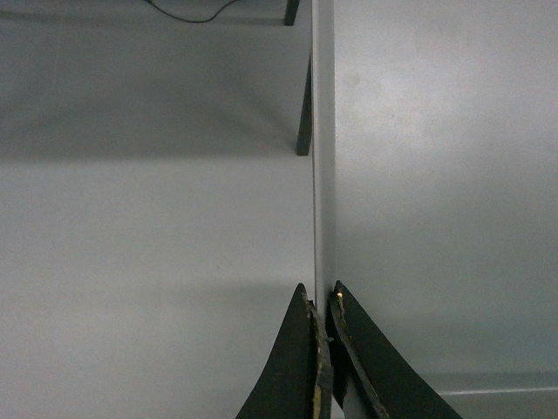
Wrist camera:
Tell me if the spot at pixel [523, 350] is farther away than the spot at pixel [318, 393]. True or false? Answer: true
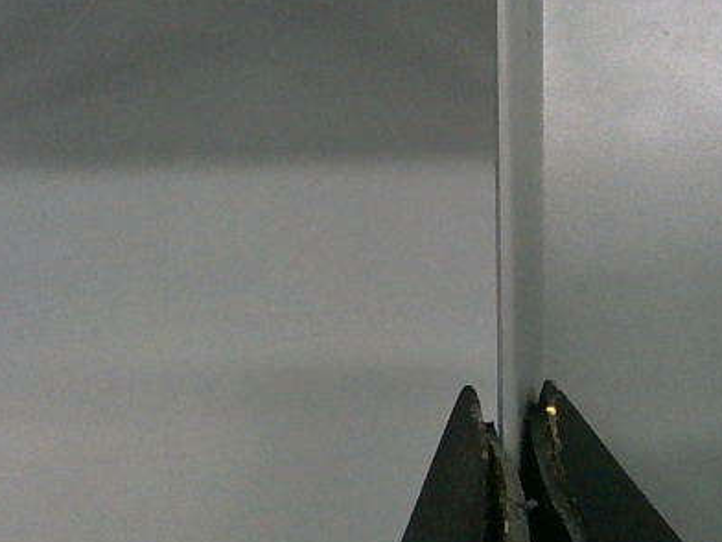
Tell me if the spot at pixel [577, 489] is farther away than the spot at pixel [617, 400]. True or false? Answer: false
